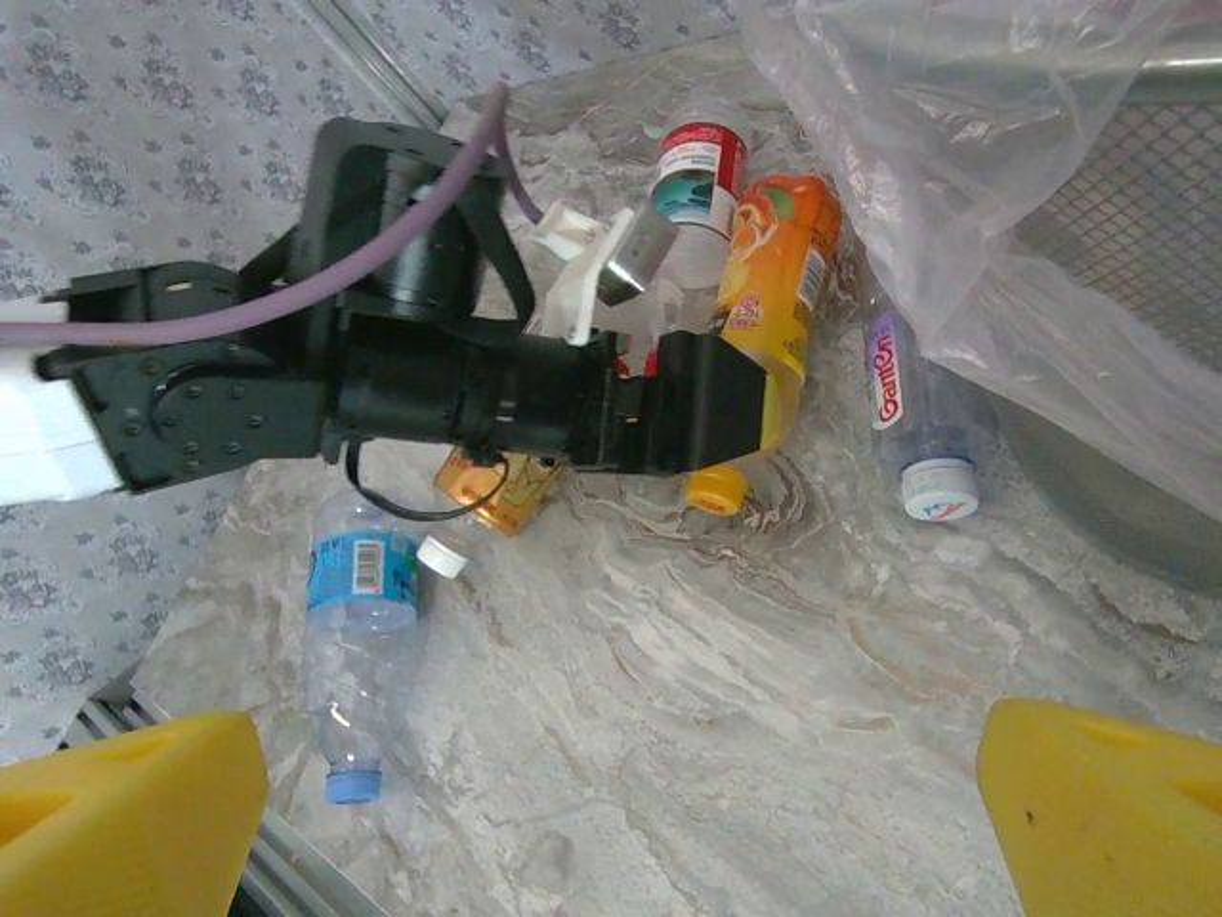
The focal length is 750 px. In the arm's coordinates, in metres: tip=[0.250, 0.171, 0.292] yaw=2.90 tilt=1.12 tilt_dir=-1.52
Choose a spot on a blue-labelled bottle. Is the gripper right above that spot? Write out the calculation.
Blue-labelled bottle: at (363, 631)
Going straight down, the gripper lands at: (986, 881)
Offset right in the picture ≈ -0.323 m
Offset up in the picture ≈ 0.154 m
Picture right, in the arm's axes = (cos(yaw), sin(yaw)) = (cos(2.90), sin(2.90)) = (-0.971, 0.239)
Picture up, in the arm's axes = (-sin(yaw), cos(yaw)) = (-0.239, -0.971)
Move = offset right · picture right + offset up · picture up = -0.323 · (-0.971, 0.239) + 0.154 · (-0.239, -0.971) = (0.277, -0.227) m
Goal = tip + move = (0.250, 0.171) + (0.277, -0.227) = (0.527, -0.056) m
Length of the move = √(0.277² + (-0.227)²) = 0.358 m
Lined up (within 0.02 m)? 0.358 ≥ 0.02, so no
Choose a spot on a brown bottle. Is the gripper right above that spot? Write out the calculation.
Brown bottle: at (506, 491)
Going straight down, the gripper lands at: (986, 881)
Offset right in the picture ≈ -0.212 m
Offset up in the picture ≈ 0.221 m
Picture right, in the arm's axes = (cos(yaw), sin(yaw)) = (cos(2.90), sin(2.90)) = (-0.971, 0.239)
Picture up, in the arm's axes = (-sin(yaw), cos(yaw)) = (-0.239, -0.971)
Move = offset right · picture right + offset up · picture up = -0.212 · (-0.971, 0.239) + 0.221 · (-0.239, -0.971) = (0.153, -0.265) m
Goal = tip + move = (0.250, 0.171) + (0.153, -0.265) = (0.403, -0.094) m
Length of the move = √(0.153² + (-0.265)²) = 0.306 m
Lined up (within 0.02 m)? 0.306 ≥ 0.02, so no
